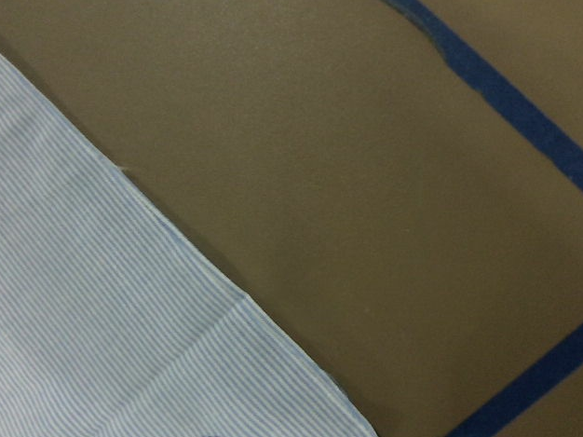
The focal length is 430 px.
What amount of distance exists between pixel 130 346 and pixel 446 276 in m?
0.129

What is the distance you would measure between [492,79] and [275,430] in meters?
0.153

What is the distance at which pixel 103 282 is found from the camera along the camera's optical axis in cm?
18.3

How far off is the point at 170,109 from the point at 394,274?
112mm

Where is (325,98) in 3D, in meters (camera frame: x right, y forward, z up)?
(0.013, 0.166, 0.046)

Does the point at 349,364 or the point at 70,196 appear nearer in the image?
the point at 349,364

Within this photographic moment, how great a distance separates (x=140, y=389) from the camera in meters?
0.178

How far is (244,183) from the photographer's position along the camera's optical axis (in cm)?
17.2

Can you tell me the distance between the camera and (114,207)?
0.182 metres

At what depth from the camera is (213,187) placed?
0.175 m

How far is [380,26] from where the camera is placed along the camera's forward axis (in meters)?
0.162

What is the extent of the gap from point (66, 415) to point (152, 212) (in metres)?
0.094

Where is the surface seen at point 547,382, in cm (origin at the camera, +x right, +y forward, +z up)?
(8.8, 14.9, -5.7)

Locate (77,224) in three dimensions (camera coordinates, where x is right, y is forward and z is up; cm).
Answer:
(-9.2, 18.6, -0.2)

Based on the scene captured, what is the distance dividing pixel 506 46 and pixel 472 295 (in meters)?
0.089

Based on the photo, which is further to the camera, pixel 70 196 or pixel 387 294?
pixel 70 196

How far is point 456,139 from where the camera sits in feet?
0.510

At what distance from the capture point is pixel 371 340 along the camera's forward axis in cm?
16.1

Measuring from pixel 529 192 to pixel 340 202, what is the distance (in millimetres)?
66

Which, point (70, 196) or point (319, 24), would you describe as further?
point (70, 196)

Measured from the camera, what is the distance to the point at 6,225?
7.59 inches
